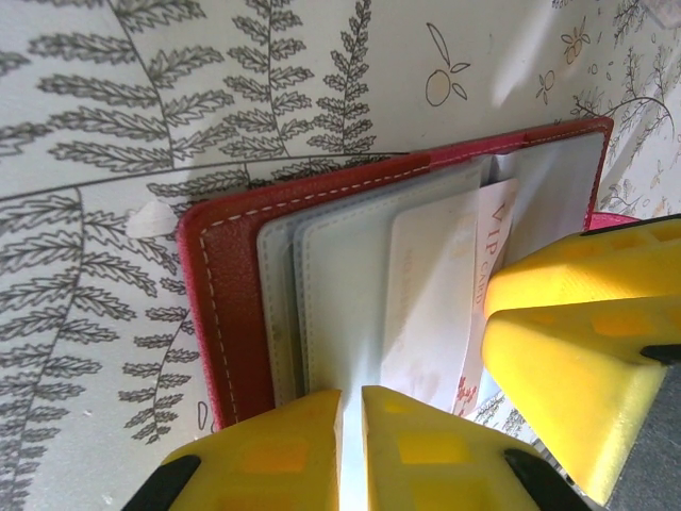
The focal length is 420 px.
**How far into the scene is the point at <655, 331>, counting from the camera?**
The point at <655, 331> sits about 7.8cm away.

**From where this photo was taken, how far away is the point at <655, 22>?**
The point at <655, 22> sits about 16.0cm away.

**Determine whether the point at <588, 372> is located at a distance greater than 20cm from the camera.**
no

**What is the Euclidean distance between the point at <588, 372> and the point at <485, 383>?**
The distance is about 7.7cm.

